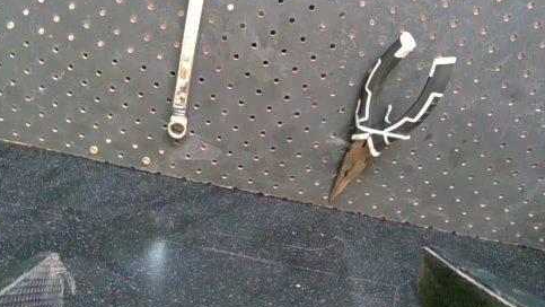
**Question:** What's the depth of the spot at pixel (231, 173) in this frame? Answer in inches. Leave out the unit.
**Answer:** 14.4

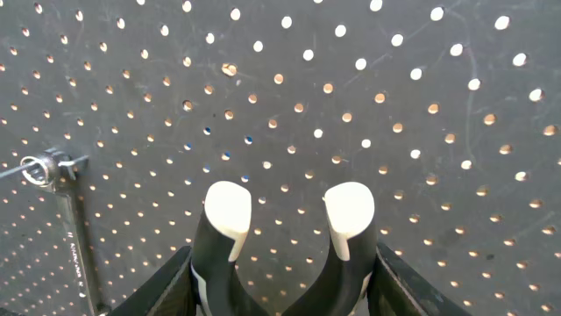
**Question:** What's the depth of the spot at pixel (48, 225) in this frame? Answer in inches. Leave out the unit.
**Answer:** 9.8

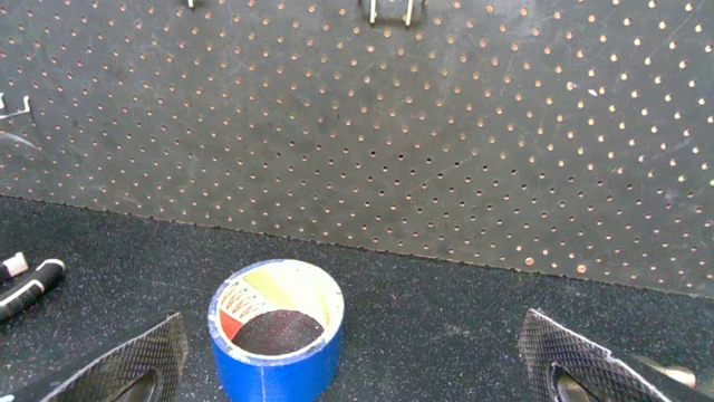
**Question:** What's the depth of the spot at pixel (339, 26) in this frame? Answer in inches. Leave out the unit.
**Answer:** 12.1

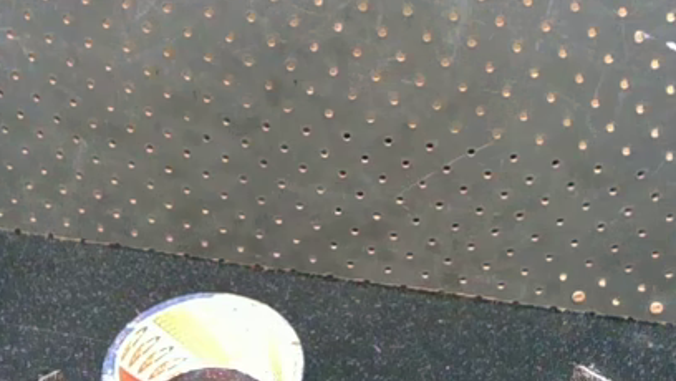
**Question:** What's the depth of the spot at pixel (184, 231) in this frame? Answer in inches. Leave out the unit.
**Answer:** 15.3

